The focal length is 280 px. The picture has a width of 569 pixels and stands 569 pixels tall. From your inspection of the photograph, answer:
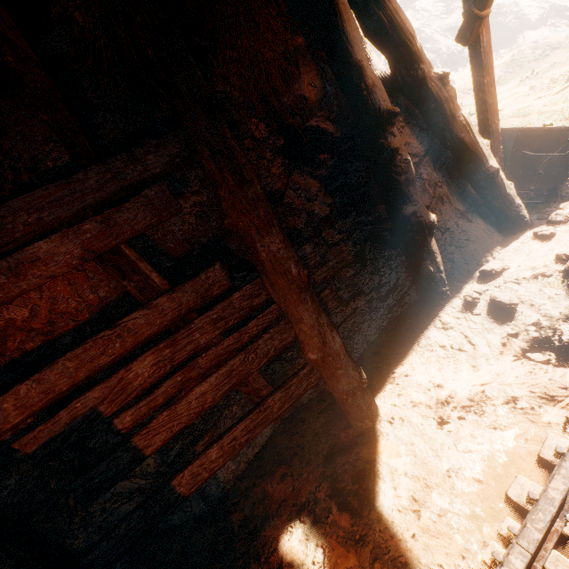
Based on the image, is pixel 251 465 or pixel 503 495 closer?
pixel 503 495

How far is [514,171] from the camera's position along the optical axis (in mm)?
4867

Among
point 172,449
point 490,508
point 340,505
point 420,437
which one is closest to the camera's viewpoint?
point 490,508

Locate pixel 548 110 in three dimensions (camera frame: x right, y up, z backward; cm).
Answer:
(1052, 691, -1131)

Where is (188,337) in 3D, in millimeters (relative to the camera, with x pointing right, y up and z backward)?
(-776, -429, -2309)

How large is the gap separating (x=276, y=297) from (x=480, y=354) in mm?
2433

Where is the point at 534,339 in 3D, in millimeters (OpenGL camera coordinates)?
(2557, -559, -2906)

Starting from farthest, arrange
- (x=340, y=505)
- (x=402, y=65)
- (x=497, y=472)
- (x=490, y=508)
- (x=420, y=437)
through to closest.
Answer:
(x=402, y=65) → (x=420, y=437) → (x=340, y=505) → (x=497, y=472) → (x=490, y=508)

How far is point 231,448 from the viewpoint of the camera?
100 inches

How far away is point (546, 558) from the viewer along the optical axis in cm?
166

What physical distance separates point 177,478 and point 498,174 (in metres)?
5.21

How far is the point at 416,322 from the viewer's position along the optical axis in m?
3.77

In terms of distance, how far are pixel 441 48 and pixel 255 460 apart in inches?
2248

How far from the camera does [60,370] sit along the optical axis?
6.37ft

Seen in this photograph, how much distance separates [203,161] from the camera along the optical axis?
205 cm

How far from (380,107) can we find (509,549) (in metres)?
3.69

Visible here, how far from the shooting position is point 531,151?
15.4 ft

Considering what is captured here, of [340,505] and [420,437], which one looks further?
[420,437]

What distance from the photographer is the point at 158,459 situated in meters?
2.94

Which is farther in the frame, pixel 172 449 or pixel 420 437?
pixel 172 449

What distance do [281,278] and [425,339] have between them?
7.54 feet

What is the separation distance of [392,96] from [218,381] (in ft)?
12.5

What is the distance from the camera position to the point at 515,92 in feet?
68.2
